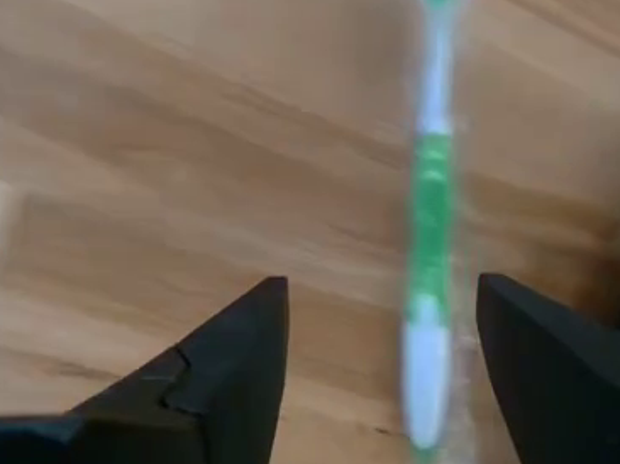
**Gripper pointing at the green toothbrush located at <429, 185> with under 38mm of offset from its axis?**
yes

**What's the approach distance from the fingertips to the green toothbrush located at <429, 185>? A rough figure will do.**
about 6cm

